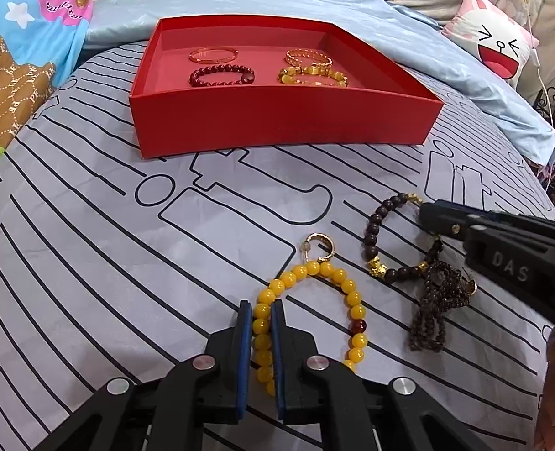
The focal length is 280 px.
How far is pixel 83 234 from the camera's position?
0.434ft

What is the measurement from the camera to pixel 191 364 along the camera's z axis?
2.80 inches

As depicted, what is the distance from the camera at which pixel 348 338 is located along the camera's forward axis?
12.5 centimetres

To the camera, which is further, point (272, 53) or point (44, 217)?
point (272, 53)

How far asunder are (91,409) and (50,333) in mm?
84

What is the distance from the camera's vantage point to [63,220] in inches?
5.33

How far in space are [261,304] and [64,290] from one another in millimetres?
104

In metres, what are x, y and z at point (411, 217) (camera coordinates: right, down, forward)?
(0.093, -0.006, 0.179)

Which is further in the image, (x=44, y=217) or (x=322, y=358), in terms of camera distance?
(x=44, y=217)

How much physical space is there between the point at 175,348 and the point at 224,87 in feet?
0.46

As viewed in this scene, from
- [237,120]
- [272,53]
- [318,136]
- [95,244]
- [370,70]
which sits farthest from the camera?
[272,53]

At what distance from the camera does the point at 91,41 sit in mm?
286

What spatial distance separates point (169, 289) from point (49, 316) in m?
0.07

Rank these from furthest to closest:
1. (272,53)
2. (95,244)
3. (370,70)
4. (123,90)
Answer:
(272,53)
(370,70)
(123,90)
(95,244)

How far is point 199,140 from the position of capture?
0.17 m

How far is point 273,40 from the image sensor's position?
32.9 cm

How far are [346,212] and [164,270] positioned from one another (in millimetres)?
111

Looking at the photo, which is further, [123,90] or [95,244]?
[123,90]

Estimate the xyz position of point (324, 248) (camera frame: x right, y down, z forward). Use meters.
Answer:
(0.026, 0.013, 0.153)

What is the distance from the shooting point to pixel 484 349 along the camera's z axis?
12.8 centimetres

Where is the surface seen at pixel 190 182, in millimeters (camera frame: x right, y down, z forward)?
(-54, -27, 166)

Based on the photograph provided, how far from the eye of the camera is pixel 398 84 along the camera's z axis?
9.54 inches

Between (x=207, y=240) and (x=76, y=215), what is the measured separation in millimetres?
86
